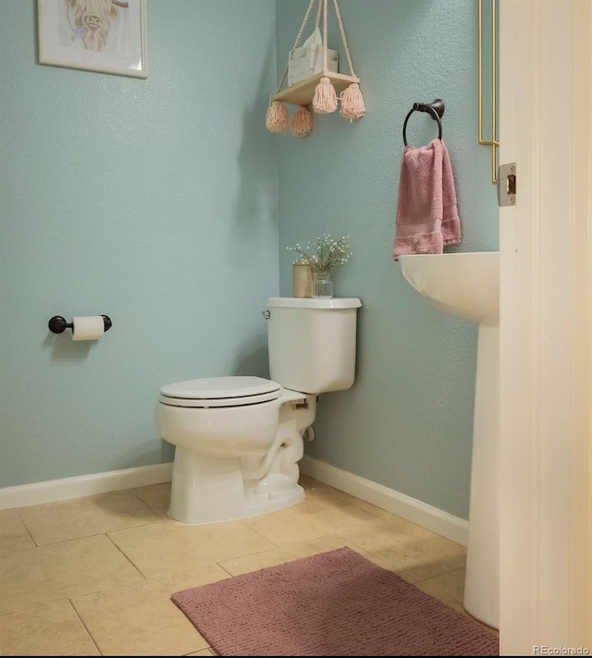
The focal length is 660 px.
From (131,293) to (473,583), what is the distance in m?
1.68

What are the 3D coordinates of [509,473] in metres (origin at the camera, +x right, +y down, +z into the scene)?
(0.38, 0.26, 1.18)

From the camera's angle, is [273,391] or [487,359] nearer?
[487,359]

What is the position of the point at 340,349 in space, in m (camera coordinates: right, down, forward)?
(0.16, 0.08, 2.41)

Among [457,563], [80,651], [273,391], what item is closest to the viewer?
[80,651]

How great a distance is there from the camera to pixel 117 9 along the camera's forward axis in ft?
8.36

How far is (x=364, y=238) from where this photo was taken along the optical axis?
2.43 metres

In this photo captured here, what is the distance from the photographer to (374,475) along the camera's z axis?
8.00 feet

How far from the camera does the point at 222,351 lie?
2.85 metres

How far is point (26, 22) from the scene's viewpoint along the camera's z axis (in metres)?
2.40

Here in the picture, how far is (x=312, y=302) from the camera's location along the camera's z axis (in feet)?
7.75

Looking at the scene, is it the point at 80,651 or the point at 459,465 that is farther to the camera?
the point at 459,465

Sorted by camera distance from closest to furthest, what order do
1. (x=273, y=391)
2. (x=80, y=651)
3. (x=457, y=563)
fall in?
(x=80, y=651)
(x=457, y=563)
(x=273, y=391)

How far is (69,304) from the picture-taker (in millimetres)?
2512

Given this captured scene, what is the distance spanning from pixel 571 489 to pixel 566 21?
0.78 metres

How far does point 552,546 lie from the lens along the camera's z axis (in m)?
1.12

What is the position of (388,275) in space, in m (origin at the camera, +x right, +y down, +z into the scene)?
(0.33, -0.19, 2.33)

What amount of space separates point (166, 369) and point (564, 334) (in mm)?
1907

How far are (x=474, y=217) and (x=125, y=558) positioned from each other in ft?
4.78

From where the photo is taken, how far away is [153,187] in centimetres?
266

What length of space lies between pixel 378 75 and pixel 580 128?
4.52ft

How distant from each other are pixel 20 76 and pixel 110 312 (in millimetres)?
921
